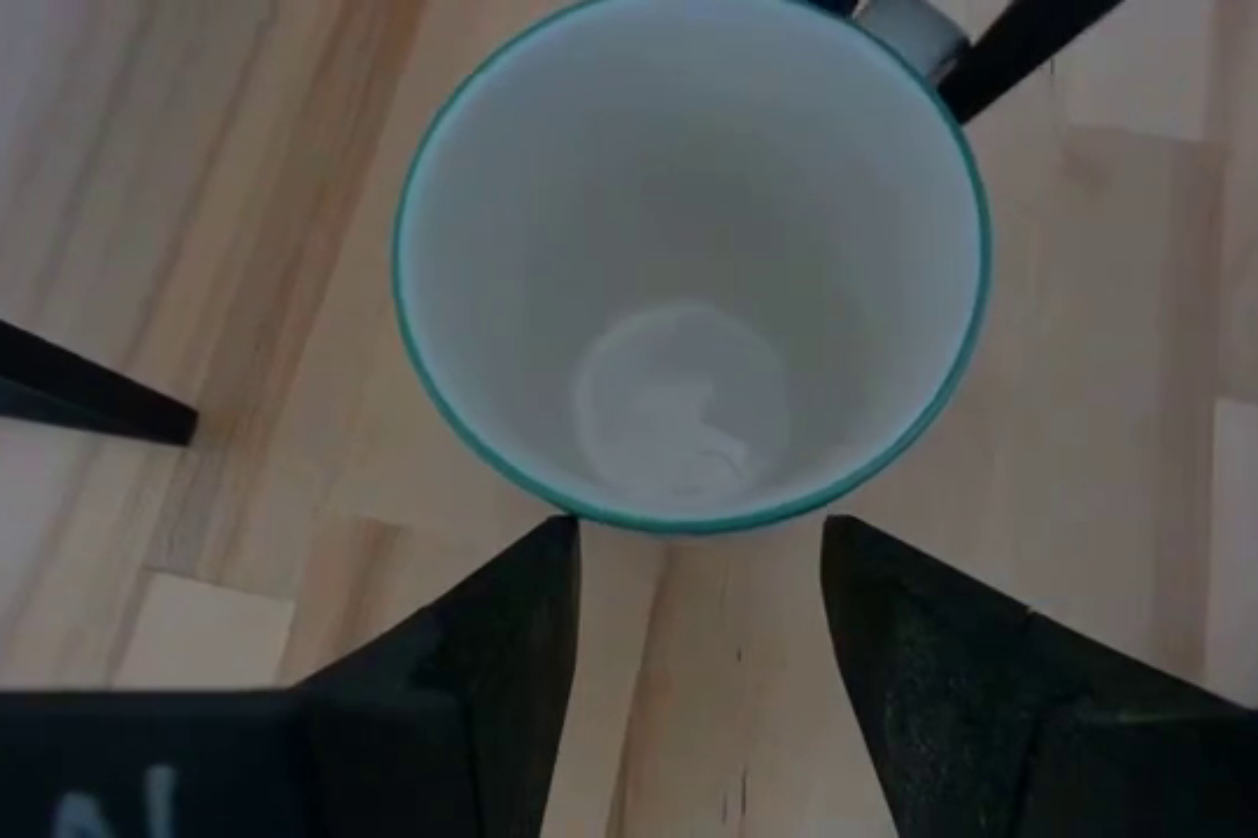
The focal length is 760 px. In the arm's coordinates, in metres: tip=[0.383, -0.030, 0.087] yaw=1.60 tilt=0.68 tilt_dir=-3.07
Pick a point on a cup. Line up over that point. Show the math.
Cup: pixel (690, 240)
Going straight down, the gripper lands at: (715, 558)
Offset right in the picture ≈ -0.002 m
Offset up in the picture ≈ 0.076 m
Picture right, in the arm's axes = (cos(yaw), sin(yaw)) = (cos(1.60), sin(1.60)) = (-0.029, 1.000)
Picture up, in the arm's axes = (-sin(yaw), cos(yaw)) = (-1.000, -0.029)
Move = offset right × picture right + offset up × picture up = -0.002 × (-0.029, 1.000) + 0.076 × (-1.000, -0.029) = (-0.076, -0.004) m
Target = tip + move = (0.383, -0.030) + (-0.076, -0.004) = (0.307, -0.034) m
Length of the move = √((-0.076)² + (-0.004)²) = 0.076 m
Lined up before the move (within 0.02 m)? 0.076 ≥ 0.02, so no
